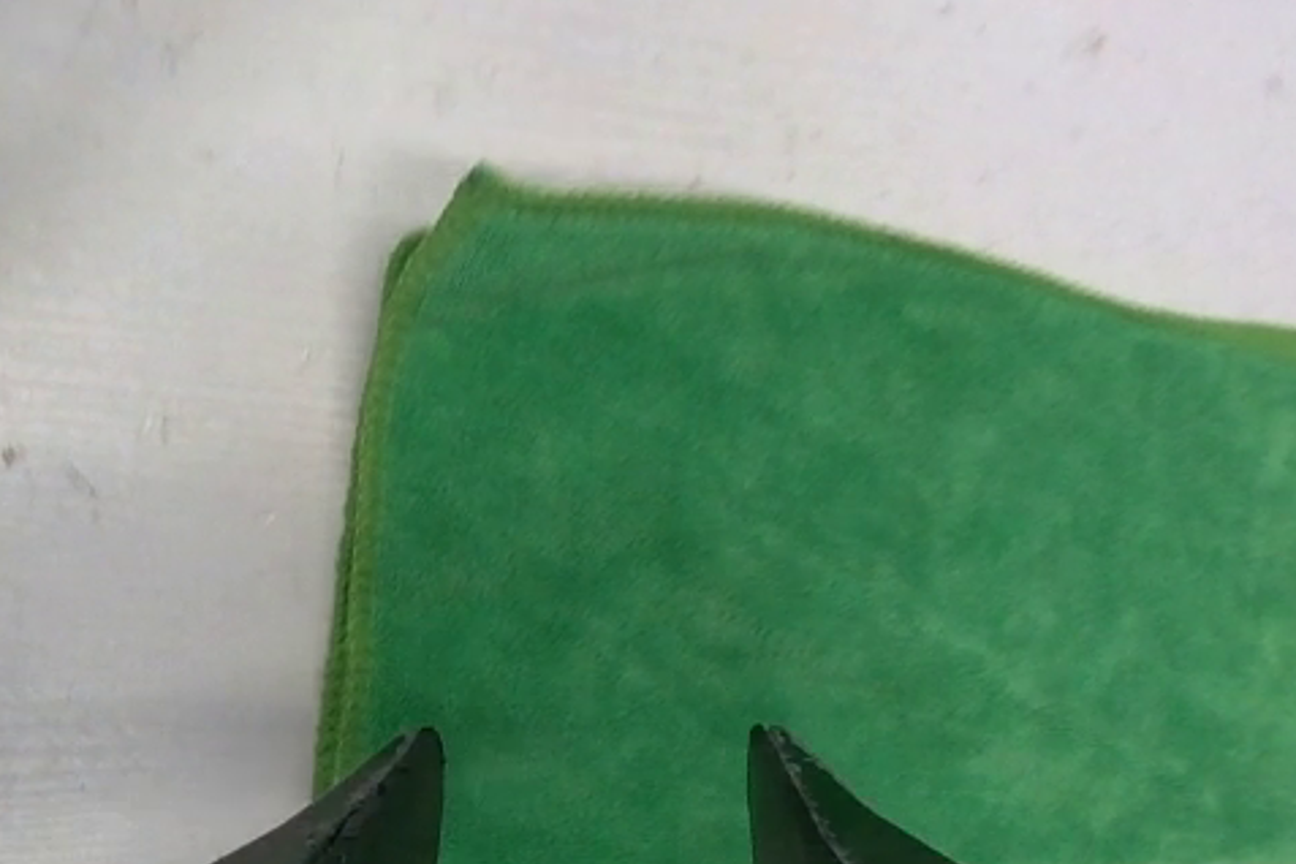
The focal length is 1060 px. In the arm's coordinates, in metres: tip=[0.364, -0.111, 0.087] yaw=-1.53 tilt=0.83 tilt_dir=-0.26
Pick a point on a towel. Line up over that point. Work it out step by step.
Towel: at (908, 558)
Going straight down, the gripper lands at: (500, 664)
Error right in the picture ~ 0.096 m
Error up in the picture ~ 0.020 m
Picture right, in the arm's axes = (cos(yaw), sin(yaw)) = (cos(-1.53), sin(-1.53)) = (0.041, -0.999)
Picture up, in the arm's axes = (-sin(yaw), cos(yaw)) = (0.999, 0.041)
Move = error right * picture right + error up * picture up = 0.096 * (0.041, -0.999) + 0.020 * (0.999, 0.041) = (0.024, -0.095) m
Goal = tip + move = (0.364, -0.111) + (0.024, -0.095) = (0.388, -0.206) m
Length of the move = sqrt(0.024**2 + (-0.095)**2) = 0.098 m
Lined up before moving (within 0.02 m)? 0.098 >= 0.02, so no
